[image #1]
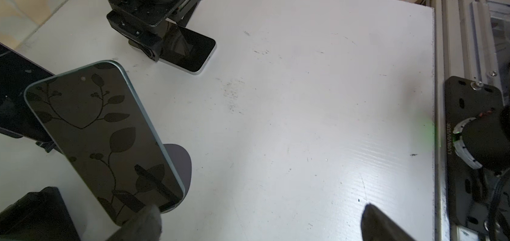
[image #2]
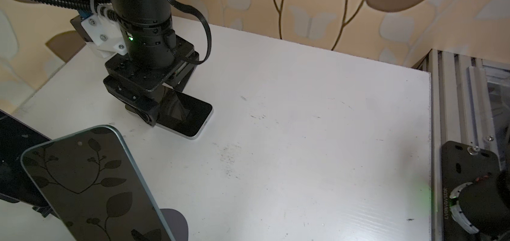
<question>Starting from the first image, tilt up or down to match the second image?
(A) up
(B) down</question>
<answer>(A) up</answer>
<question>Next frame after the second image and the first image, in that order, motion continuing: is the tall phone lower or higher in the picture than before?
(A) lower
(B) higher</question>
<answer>(B) higher</answer>
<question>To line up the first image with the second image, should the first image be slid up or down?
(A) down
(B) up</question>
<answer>(A) down</answer>
